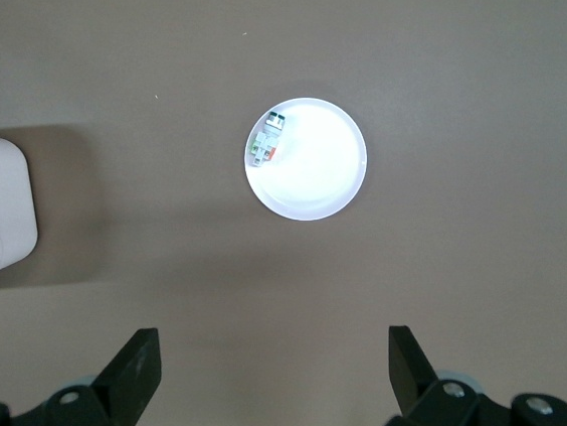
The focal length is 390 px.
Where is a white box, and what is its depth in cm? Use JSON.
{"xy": [6, 217], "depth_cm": 55.4}
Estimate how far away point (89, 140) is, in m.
0.617
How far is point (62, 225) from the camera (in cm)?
63.3
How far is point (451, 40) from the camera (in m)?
0.584
